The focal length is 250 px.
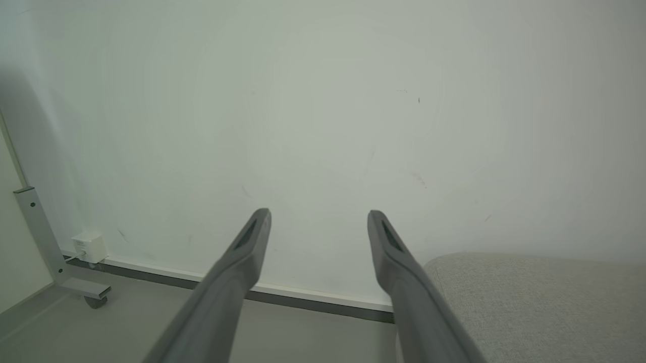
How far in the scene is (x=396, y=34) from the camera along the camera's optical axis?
0.454m

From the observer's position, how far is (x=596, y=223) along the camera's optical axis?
0.493 m

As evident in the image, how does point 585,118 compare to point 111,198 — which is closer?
point 585,118

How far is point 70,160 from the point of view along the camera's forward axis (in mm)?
729

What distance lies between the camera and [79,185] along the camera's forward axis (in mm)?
760

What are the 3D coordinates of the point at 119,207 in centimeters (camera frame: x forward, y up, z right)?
(75.6, -1.9, -63.4)

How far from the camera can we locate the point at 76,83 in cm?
62.9

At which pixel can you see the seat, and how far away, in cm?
(530, 298), 31.4 cm

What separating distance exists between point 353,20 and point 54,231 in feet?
3.998

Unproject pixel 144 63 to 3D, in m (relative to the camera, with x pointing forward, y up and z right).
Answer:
(0.574, 0.333, -0.426)

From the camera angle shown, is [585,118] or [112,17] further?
[112,17]

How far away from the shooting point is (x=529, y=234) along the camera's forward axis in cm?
53.6

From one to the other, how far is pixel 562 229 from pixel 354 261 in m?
0.473

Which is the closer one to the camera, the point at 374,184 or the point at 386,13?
the point at 386,13

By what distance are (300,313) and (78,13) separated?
0.977 metres

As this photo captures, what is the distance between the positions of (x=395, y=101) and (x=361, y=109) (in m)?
0.069

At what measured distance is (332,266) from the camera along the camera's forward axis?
0.678 metres

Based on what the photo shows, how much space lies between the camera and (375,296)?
2.248 feet
